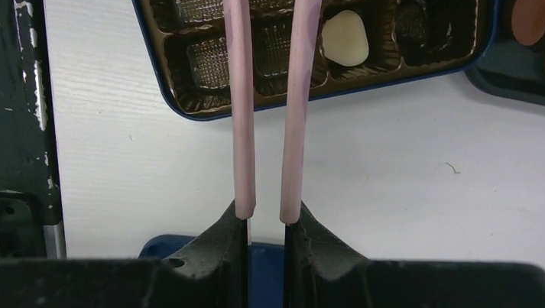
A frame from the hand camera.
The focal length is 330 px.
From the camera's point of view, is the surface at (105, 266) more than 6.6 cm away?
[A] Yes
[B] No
B
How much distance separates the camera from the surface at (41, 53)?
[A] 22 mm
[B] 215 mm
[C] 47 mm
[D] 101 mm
B
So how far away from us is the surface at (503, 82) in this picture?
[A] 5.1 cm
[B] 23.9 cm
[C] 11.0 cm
B
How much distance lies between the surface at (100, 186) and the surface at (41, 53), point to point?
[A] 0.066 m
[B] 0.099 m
B
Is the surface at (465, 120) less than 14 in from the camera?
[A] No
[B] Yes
B
